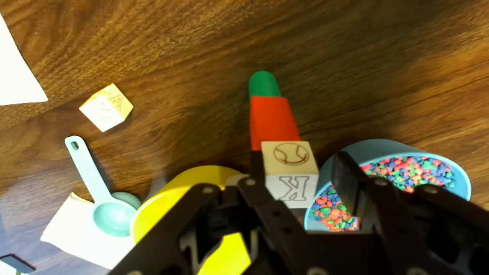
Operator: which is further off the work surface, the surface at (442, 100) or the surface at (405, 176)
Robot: The surface at (405, 176)
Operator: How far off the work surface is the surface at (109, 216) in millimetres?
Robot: 25 mm
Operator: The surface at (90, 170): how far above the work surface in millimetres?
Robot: 18 mm
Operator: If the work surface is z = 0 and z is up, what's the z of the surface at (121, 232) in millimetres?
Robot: 29 mm
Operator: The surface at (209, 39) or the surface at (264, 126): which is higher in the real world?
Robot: The surface at (264, 126)
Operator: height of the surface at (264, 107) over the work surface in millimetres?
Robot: 79 mm
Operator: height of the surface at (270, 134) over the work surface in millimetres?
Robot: 113 mm
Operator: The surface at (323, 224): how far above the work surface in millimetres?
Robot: 41 mm
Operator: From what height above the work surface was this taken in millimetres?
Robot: 261 mm
